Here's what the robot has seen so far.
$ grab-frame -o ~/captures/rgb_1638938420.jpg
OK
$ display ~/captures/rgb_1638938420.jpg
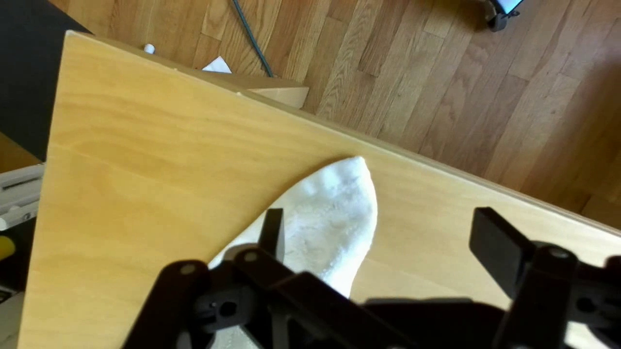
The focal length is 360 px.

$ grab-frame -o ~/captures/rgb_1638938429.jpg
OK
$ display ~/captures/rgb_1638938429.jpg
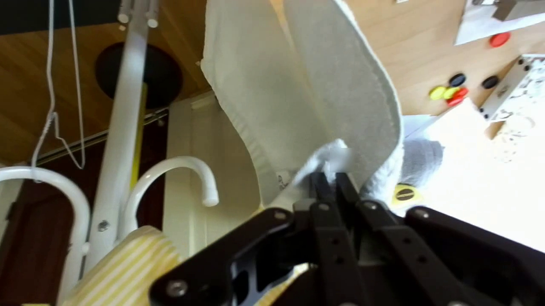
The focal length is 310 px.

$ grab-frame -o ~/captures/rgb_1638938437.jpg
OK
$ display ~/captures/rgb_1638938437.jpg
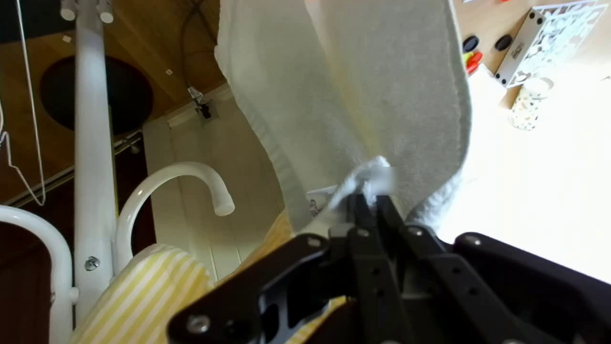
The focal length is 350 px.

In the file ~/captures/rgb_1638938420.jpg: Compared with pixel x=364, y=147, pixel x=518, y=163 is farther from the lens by 27.9 in.
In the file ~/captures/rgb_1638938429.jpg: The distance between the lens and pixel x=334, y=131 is 7.6 in.
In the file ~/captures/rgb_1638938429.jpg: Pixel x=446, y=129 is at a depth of 29.9 in.
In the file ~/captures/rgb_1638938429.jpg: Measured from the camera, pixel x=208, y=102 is 60.9 in away.
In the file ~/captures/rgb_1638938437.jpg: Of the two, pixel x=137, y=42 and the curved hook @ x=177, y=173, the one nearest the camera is the curved hook @ x=177, y=173.
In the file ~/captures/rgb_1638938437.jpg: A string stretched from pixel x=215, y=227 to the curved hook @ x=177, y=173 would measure 34.1 in.
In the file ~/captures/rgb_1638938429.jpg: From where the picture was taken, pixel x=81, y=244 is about 13.9 in away.
